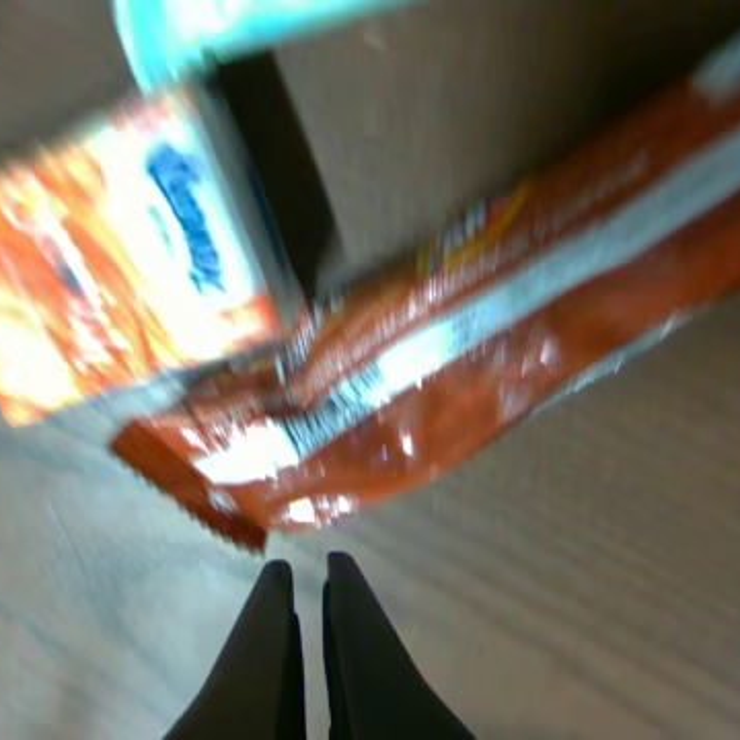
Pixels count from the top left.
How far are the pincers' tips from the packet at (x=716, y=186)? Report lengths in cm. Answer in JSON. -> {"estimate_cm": 11.5}
